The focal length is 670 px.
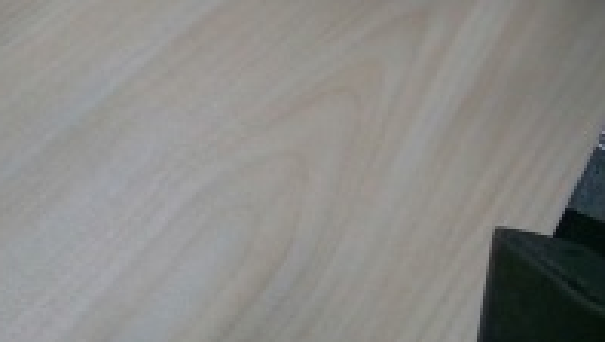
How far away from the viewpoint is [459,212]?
0.576 ft

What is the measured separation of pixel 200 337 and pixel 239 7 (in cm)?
10.5

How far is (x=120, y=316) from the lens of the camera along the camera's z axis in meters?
0.131

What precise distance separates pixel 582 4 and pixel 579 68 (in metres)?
0.034

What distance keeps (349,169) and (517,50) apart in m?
0.082

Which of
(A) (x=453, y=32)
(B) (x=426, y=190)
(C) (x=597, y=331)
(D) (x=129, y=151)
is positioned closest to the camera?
(C) (x=597, y=331)

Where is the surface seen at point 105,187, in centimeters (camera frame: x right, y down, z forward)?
(-4.5, 0.4, 14.8)

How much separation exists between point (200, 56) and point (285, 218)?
5.5 centimetres

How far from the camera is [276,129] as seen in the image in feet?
0.571

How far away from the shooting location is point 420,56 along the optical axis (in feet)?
0.683

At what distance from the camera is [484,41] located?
22.2 centimetres

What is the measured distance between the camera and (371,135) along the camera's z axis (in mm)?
183

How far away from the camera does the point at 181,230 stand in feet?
0.483

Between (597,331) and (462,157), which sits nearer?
(597,331)

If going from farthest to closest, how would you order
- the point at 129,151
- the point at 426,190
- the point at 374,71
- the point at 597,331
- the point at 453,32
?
the point at 453,32 > the point at 374,71 > the point at 426,190 > the point at 129,151 > the point at 597,331

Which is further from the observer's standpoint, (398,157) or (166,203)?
(398,157)

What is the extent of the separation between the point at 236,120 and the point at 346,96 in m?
0.034

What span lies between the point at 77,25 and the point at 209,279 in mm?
83

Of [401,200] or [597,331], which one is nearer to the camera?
[597,331]

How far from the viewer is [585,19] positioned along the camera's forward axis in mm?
243

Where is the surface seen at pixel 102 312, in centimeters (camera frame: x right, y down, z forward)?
(-4.1, 2.9, 13.0)

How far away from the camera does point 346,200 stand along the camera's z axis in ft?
0.548

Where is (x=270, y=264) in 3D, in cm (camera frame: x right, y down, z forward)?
(-0.8, 2.1, 14.9)
